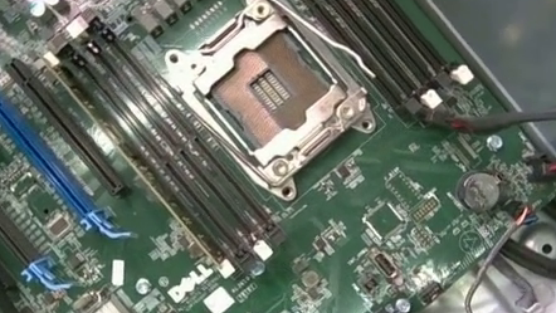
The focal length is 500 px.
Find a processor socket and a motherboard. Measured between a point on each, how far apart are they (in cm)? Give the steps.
Processor socket: pixel (269, 88), depth ≈ 26.6 cm
Motherboard: pixel (159, 165), depth ≈ 26.7 cm
Offset in the image plane ≈ 7.2 cm
Depth offset = 26.7 - 26.6 = 0.1 cm
Total distance = √(offset in the image plane² + depth offset²) = √(7.2² + 0.1²) = 7.2 cm
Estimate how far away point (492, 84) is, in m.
0.264
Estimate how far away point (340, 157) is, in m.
0.268
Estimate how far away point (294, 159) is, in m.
0.265
